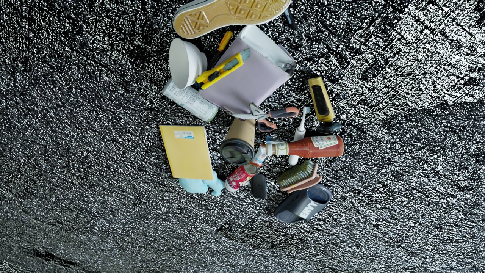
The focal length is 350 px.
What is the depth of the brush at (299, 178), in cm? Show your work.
Edges: (279, 186), (317, 166)
True size across the view ≈ 13.3 cm
Size in pixels = √((317 − 279)² + (186 − 166)²) = 43 px
Depth = focal length × true size / size in pixels = 350 × 13.3 / 43 = 108.3 cm
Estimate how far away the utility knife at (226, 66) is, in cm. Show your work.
Edges: (196, 83), (249, 49)
True size across the view ≈ 13.6 cm
Size in pixels = √((249 − 196)² + (83 − 49)²) = 63 px
Depth = focal length × true size / size in pixels = 350 × 13.6 / 63 = 75.6 cm
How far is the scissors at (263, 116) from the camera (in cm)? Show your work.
Edges: (232, 114), (299, 110)
True size across the view ≈ 16.8 cm
Size in pixels = √((299 − 232)² + (114 − 110)²) = 67 px
Depth = focal length × true size / size in pixels = 350 × 16.8 / 67 = 87.8 cm
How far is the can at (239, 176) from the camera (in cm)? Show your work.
Edges: (227, 190), (254, 165)
True size across the view ≈ 11.7 cm
Size in pixels = √((254 − 227)² + (190 − 165)²) = 37 px
Depth = focal length × true size / size in pixels = 350 × 11.7 / 37 = 110.7 cm
